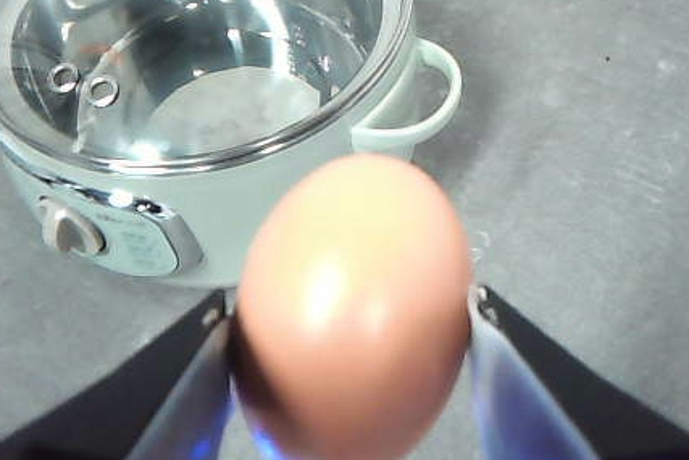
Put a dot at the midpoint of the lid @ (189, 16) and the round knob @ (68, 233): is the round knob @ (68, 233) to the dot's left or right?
Left
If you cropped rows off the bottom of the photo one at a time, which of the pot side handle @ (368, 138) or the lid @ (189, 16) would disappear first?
The pot side handle
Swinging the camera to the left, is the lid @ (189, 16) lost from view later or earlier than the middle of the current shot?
Later
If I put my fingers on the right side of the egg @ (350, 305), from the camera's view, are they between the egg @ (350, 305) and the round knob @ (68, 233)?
No
